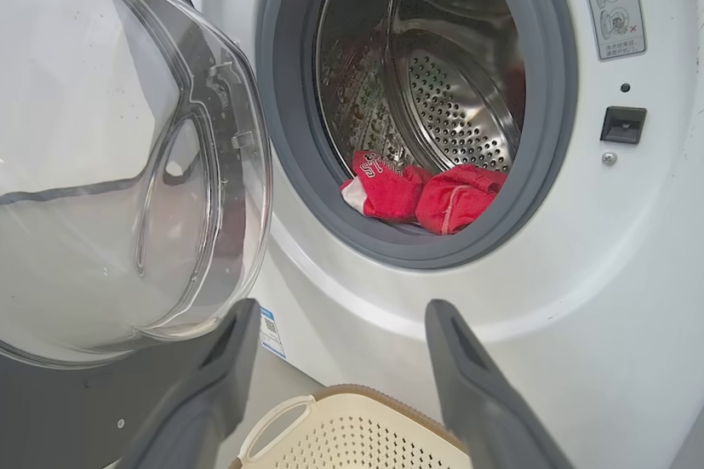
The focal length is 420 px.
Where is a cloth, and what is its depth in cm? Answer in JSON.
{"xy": [380, 191], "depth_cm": 48.8}
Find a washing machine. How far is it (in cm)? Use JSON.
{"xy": [603, 66], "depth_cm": 24.5}
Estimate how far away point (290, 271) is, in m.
0.560
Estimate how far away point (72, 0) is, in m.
0.228
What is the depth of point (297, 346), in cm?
64.8
